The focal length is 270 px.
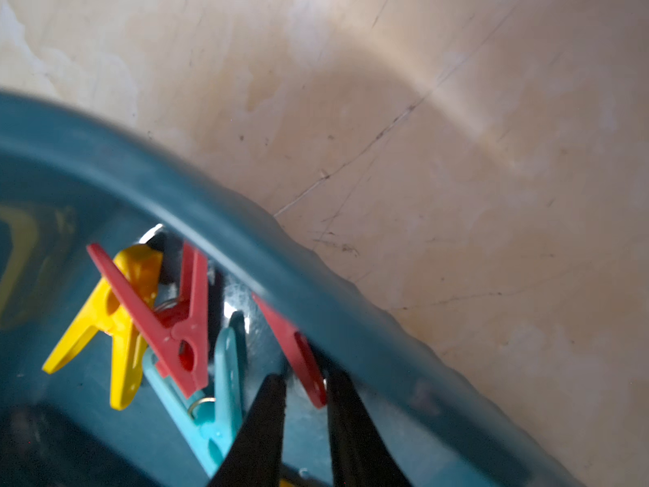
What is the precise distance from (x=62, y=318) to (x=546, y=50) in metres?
0.183

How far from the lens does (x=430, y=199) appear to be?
0.096m

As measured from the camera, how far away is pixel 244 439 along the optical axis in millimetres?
64

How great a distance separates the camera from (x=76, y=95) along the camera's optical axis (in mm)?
84

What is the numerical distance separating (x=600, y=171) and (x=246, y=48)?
12.1cm

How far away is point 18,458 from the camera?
96mm

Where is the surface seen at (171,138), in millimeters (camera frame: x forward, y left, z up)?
(89, 53, 34)

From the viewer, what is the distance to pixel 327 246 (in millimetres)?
98

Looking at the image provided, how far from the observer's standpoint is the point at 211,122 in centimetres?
8.8

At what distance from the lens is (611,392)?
0.113m

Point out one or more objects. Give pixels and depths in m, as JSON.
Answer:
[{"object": "light blue clothespin", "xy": [225, 380], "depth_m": 0.093}, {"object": "red clothespin", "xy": [301, 358], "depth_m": 0.088}, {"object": "yellow clothespin", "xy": [121, 320], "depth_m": 0.084}]

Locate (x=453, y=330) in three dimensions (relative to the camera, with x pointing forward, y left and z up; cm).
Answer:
(10.6, -4.7, -3.0)

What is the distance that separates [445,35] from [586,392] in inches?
5.14

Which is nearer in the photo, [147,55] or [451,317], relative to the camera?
[147,55]

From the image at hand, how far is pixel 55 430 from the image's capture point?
0.102 meters

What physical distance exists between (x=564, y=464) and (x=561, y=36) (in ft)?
0.479

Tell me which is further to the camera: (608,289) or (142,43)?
(608,289)
